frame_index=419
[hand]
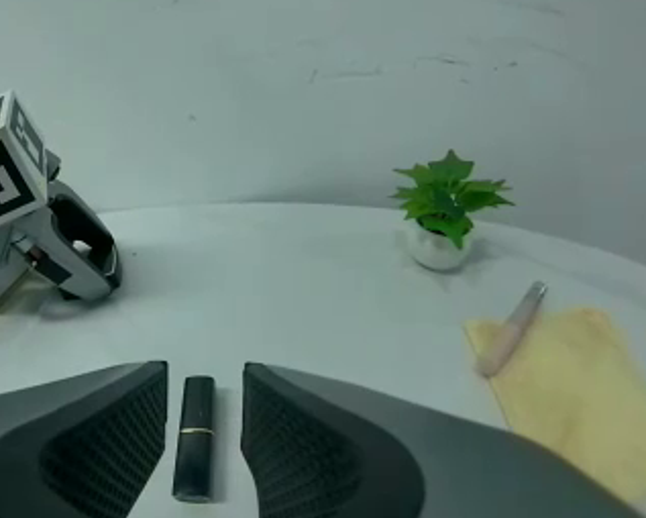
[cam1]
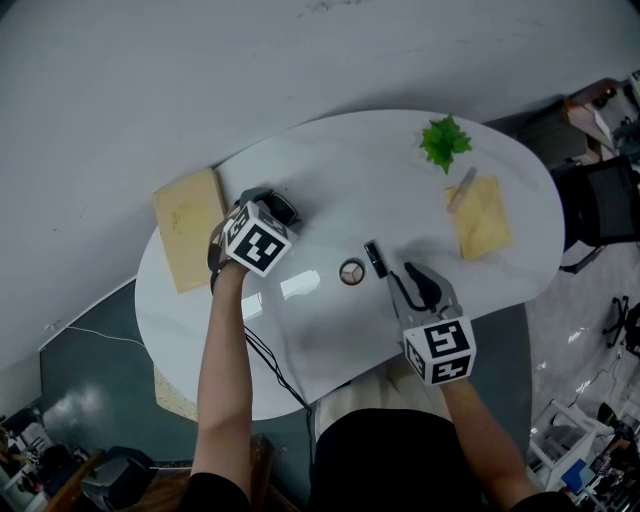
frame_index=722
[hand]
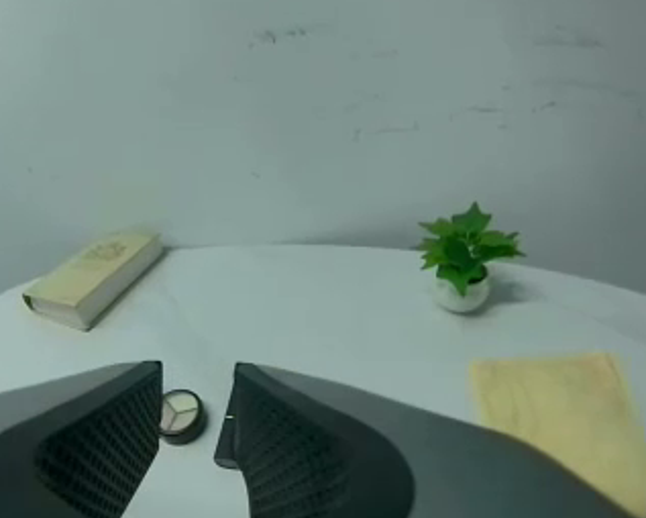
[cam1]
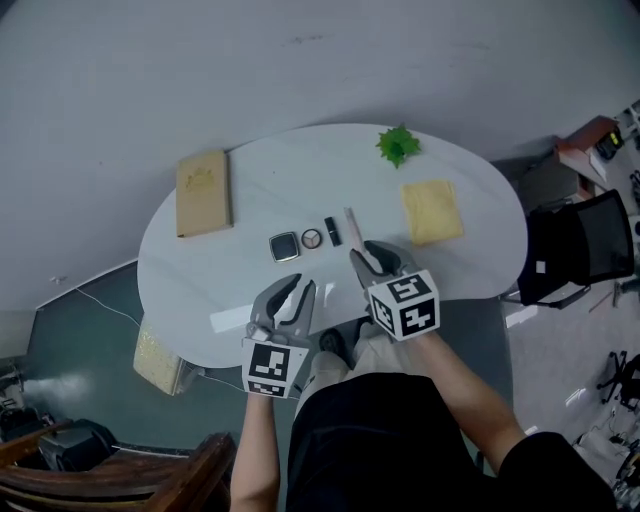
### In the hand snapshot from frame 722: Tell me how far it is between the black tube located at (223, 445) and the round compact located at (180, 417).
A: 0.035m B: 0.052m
B: 0.052m

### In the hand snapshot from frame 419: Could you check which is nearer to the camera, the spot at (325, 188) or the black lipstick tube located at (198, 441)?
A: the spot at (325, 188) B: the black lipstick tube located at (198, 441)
B: the black lipstick tube located at (198, 441)

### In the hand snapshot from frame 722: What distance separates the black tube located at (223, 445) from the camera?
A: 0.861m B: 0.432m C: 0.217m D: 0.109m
C: 0.217m

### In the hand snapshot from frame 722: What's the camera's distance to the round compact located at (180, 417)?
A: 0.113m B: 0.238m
B: 0.238m

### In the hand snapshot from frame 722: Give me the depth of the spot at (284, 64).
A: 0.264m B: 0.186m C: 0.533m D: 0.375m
D: 0.375m

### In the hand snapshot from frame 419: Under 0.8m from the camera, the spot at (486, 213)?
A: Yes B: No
A: Yes

